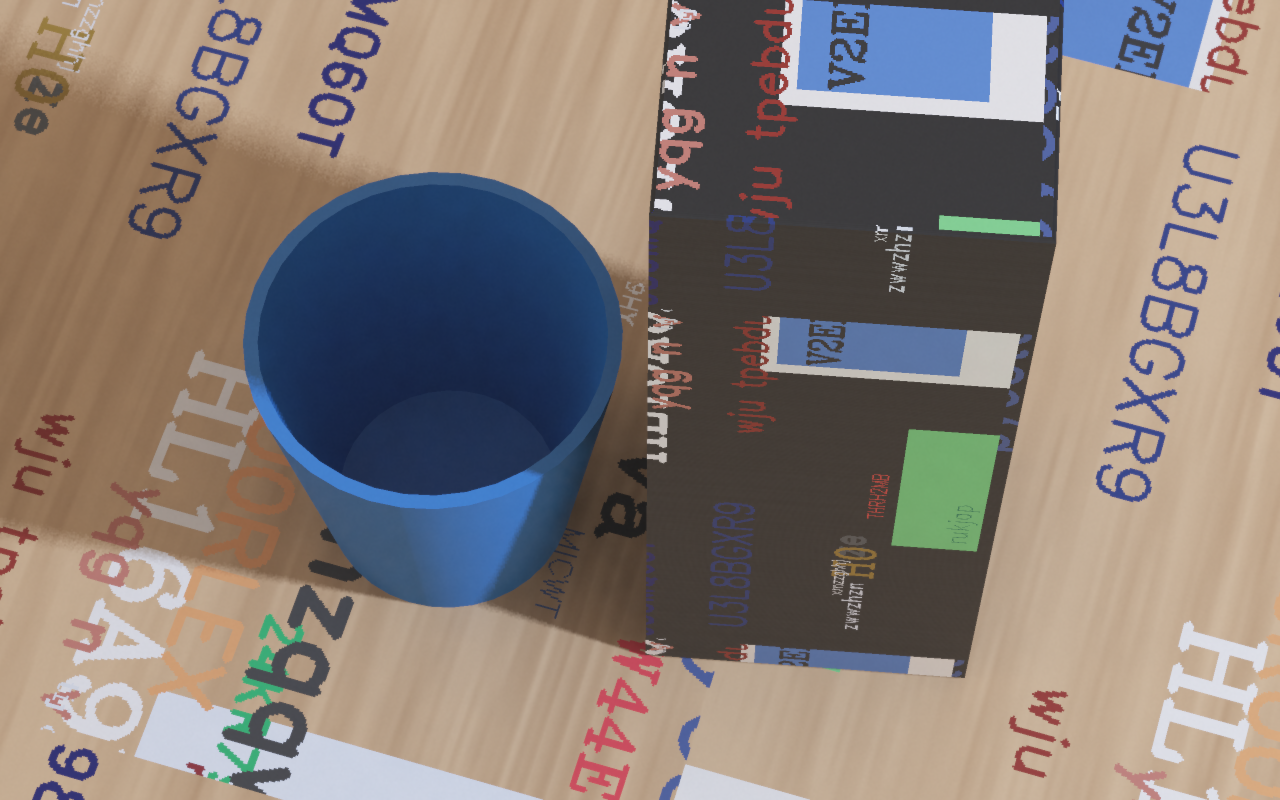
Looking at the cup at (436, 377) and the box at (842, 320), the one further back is the cup.
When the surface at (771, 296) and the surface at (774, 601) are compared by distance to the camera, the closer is the surface at (771, 296).
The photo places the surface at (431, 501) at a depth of 29.1 inches.
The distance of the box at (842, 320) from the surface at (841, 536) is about 3.6 inches.
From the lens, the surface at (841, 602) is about 30.4 inches away.
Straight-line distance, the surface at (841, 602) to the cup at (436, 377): 4.4 inches.
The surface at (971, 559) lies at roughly 29.5 inches from the camera.
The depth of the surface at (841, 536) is 29.3 inches.
